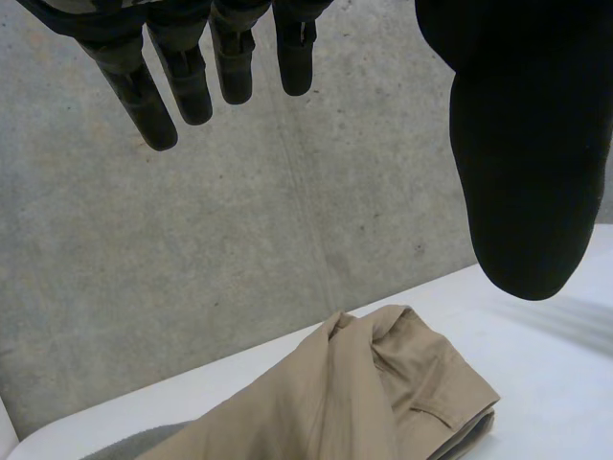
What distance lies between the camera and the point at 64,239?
2.000 ft

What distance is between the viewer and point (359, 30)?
71.6 centimetres

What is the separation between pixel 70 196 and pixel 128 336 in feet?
0.832

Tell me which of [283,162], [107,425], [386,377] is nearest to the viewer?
[386,377]

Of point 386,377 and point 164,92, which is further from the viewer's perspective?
point 164,92

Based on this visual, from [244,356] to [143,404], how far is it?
17.6 cm

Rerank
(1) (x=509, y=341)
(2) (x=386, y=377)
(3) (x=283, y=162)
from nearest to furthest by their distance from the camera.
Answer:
(2) (x=386, y=377), (1) (x=509, y=341), (3) (x=283, y=162)

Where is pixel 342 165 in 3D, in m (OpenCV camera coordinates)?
(0.067, -0.131, 0.726)

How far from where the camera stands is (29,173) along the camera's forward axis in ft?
1.936

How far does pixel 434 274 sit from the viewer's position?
2.614 ft

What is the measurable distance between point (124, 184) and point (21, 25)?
276mm

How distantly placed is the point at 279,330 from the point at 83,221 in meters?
0.388

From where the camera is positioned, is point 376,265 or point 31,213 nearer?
point 31,213

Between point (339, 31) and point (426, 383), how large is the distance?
0.637m

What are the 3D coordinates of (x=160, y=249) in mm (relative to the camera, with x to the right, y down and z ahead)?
(-254, 28, 649)

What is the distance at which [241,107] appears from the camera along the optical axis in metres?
0.669

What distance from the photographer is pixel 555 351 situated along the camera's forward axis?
43.4 centimetres

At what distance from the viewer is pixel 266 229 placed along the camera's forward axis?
27.42 inches

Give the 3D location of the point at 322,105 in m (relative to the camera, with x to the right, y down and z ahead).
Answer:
(0.028, -0.240, 0.707)

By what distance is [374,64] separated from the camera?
2.389ft

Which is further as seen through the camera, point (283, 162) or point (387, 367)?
point (283, 162)

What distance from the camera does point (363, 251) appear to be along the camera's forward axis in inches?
29.56

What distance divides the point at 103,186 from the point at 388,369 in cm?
53.3
